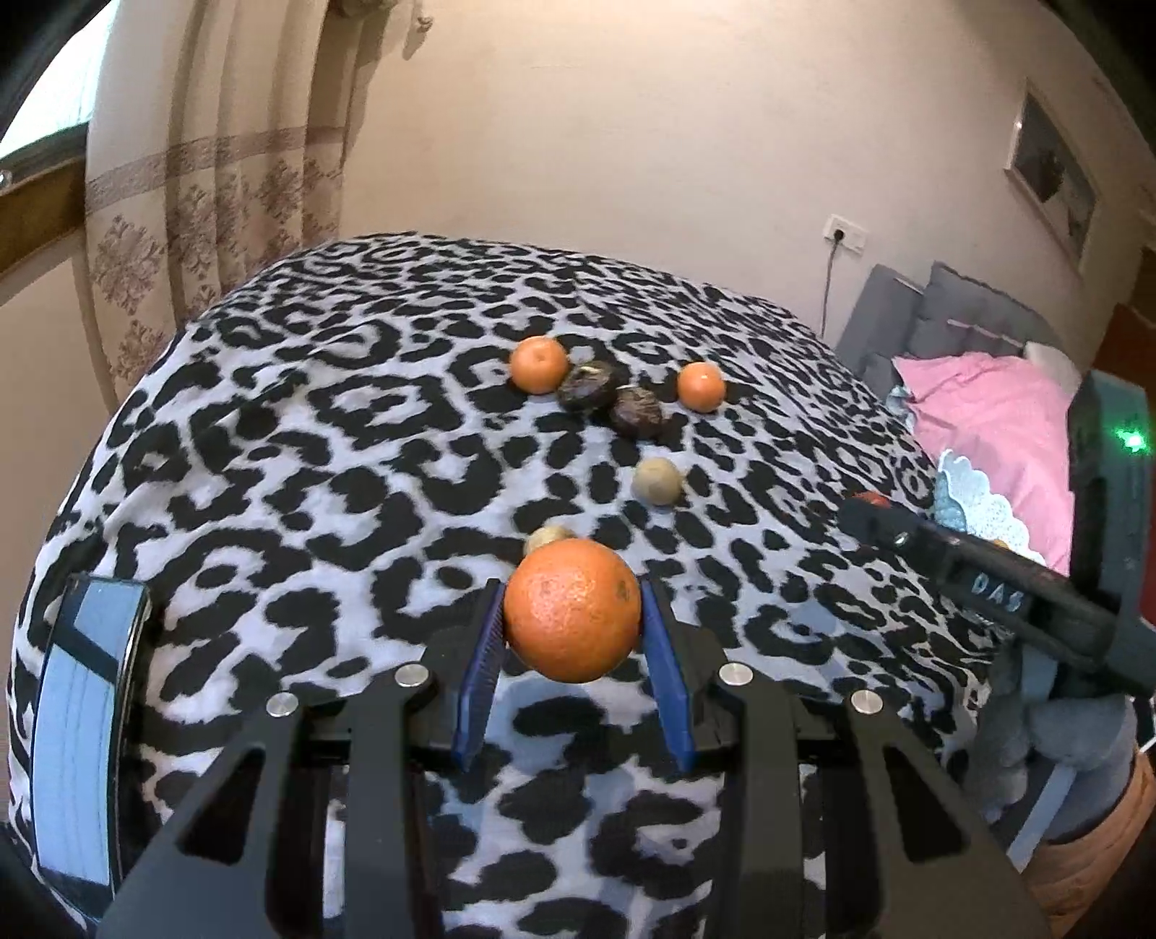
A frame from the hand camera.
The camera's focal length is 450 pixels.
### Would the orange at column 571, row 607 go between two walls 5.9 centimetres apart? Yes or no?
Yes.

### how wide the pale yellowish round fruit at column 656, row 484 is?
About 2.9 centimetres.

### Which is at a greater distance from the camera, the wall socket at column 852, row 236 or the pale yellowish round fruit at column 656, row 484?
The wall socket.

